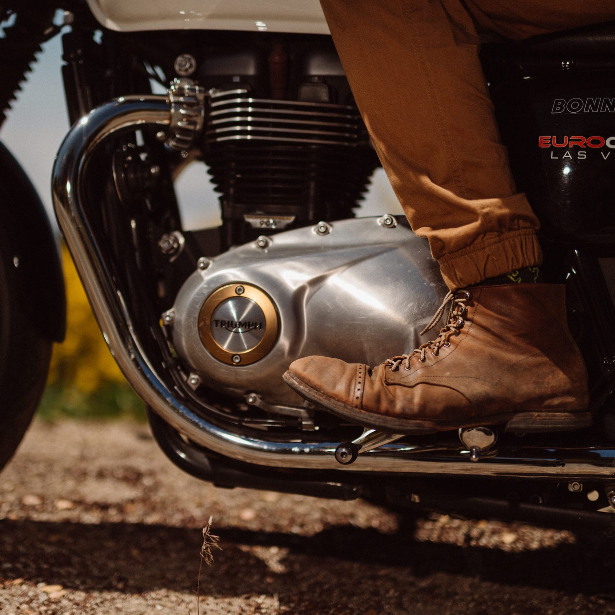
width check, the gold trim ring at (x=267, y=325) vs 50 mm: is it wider yes
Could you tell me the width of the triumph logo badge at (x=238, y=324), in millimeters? 92
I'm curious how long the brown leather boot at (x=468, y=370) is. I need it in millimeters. 288
